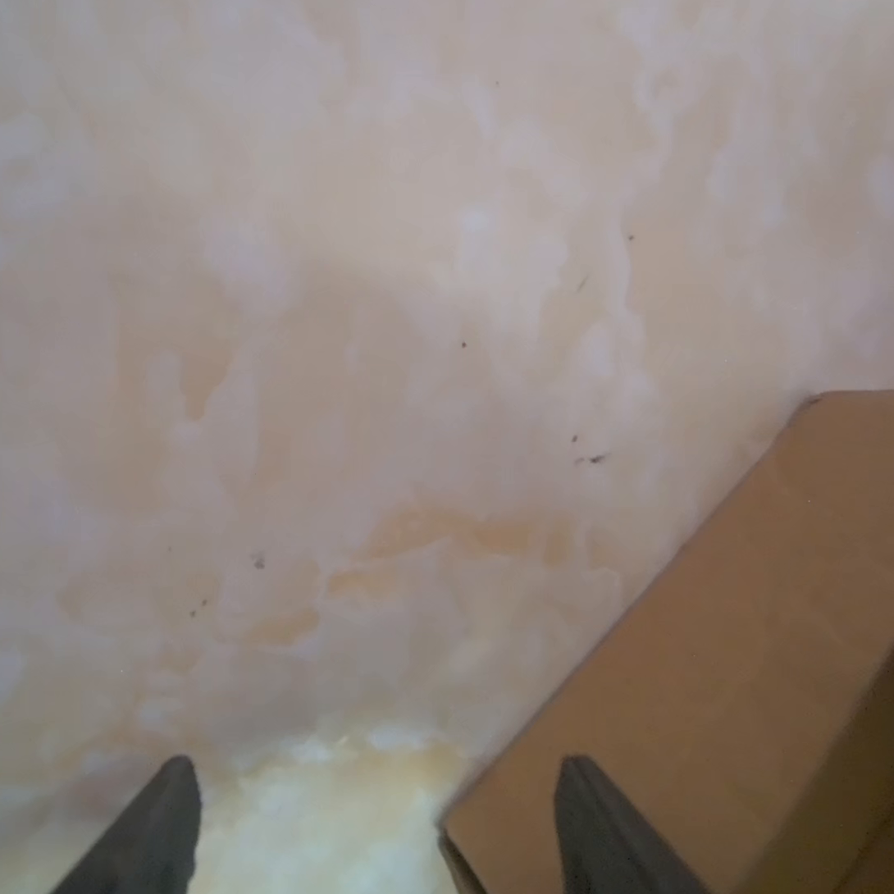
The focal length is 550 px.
Prompt: If the hand keeps moving straight where it points, how far until the fingertips are level with the box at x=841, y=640?
Options: 0.8 in | 3.4 in | 1.7 in
Response: 0.8 in

Prompt: Vertically, in the tool's frame, how far is it from the tool tip's line to the box (inches)?
Response: Up 0.5 in

Prompt: need to line the fingers up with the box, which way, left or right?
Options: left | right
Response: right

